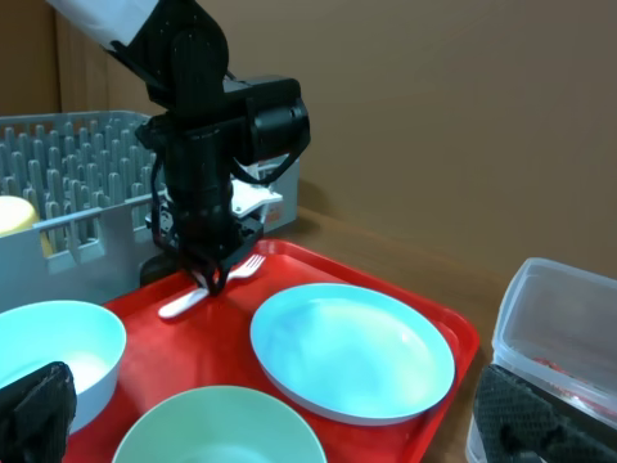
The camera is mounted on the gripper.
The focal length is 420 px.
tcp to the bowl at (x=68, y=332) along the approach axis, how far
(Unit: millimeters) Number only. Answer: 205
Is the separation between the plate at (x=351, y=351) and the tool tip below 100 millimetres? Answer: nope
Give the horizontal offset in the image from the fingertips to the white utensil at (x=183, y=302). (Unit: millimeters) Number only. Use signs: + is left. Answer: +97
what's the forward distance to the white utensil at (x=183, y=302) from the fingertips along the gripper's pointing direction
(Unit: millimeters) Number only. Answer: 290
What advance is still needed to bring the fingertips level with the red tray at (x=189, y=353)? (Unit: millimeters) Number only. Answer: 222
How far apart sideways are the gripper tips and the red tray at (x=189, y=353), and in what direction? (Unit: millimeters) Number only. Count left as positive. Answer: +78
